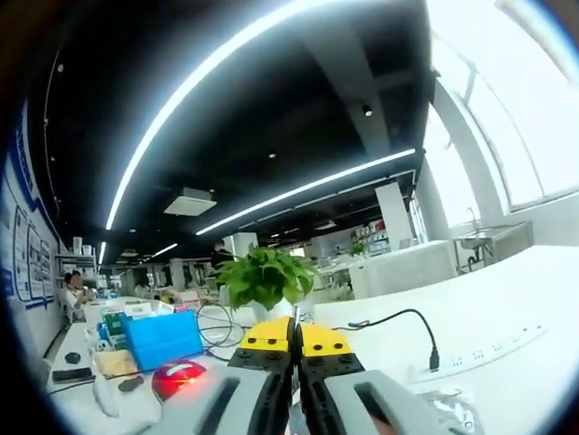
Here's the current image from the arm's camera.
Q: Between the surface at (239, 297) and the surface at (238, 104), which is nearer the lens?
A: surface at (239, 297)
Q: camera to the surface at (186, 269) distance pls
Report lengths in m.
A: 4.8
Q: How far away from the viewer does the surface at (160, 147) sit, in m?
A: 2.2
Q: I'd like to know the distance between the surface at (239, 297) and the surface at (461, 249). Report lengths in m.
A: 2.3
